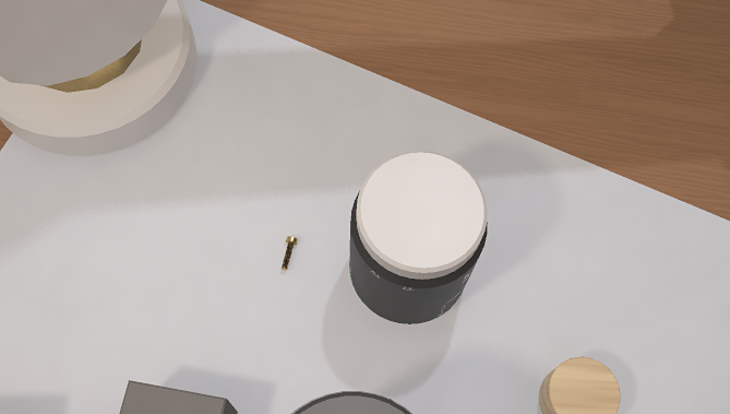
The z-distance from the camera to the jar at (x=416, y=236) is 423 millimetres.
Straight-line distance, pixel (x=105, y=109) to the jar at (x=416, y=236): 223 millimetres.
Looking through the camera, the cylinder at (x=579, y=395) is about 471 millimetres away.
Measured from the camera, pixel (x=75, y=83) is 517 millimetres away.
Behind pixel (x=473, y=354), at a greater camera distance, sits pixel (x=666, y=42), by 85 millimetres.
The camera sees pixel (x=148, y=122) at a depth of 537 millimetres.
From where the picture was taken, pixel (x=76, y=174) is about 542 millimetres away.
